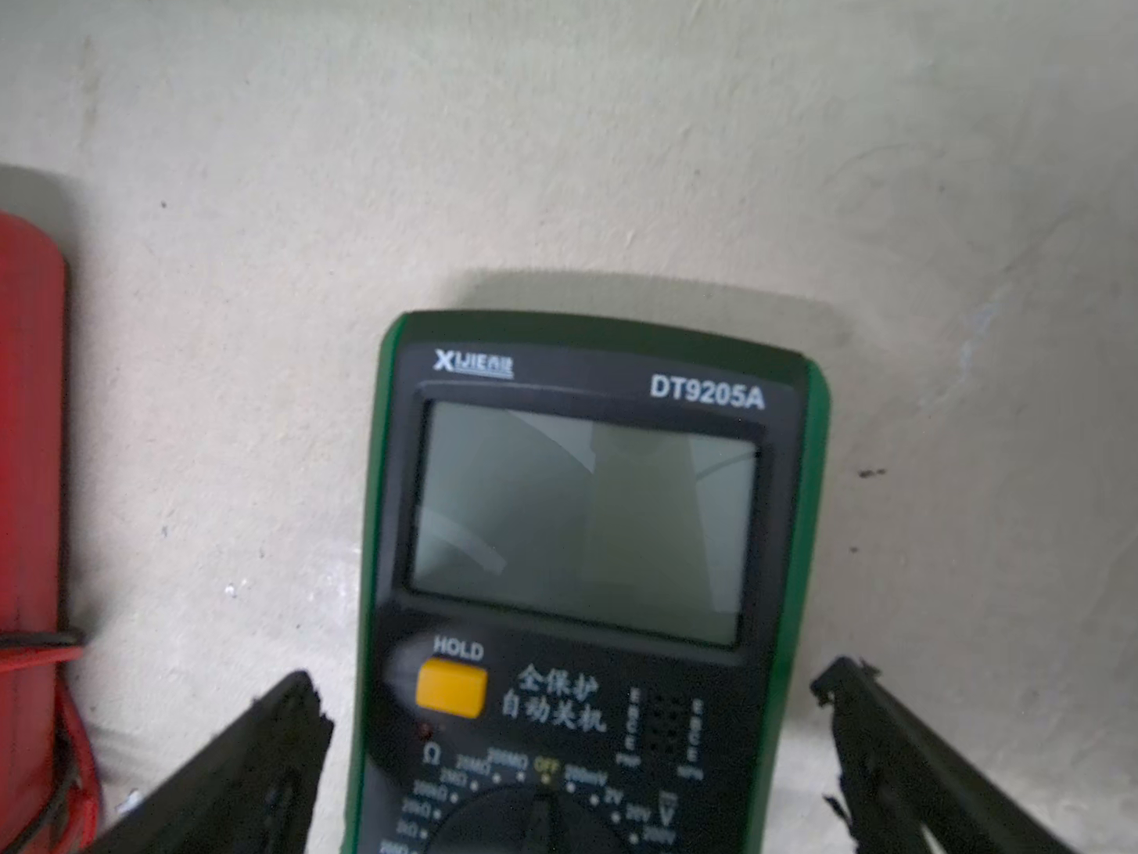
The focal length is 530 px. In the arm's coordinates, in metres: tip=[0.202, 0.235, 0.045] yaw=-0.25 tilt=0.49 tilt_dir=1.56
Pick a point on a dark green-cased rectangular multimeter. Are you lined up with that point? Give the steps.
Dark green-cased rectangular multimeter: at (587, 525)
Going straight down, the gripper lands at: (579, 700)
Gap right in the picture ≈ 0.001 m
Gap up in the picture ≈ 0.030 m
Picture right, in the arm's axes = (cos(yaw), sin(yaw)) = (cos(-0.25), sin(-0.25)) = (0.969, -0.247)
Picture up, in the arm's axes = (-sin(yaw), cos(yaw)) = (0.247, 0.969)
Move = gap right × picture right + gap up × picture up = 0.001 × (0.969, -0.247) + 0.030 × (0.247, 0.969) = (0.008, 0.029) m
Goal = tip + move = (0.202, 0.235) + (0.008, 0.029) = (0.210, 0.264) m
Length of the move = √(0.008² + 0.029²) = 0.030 m
Lined up (within 0.02 m)? 0.030 ≥ 0.02, so no
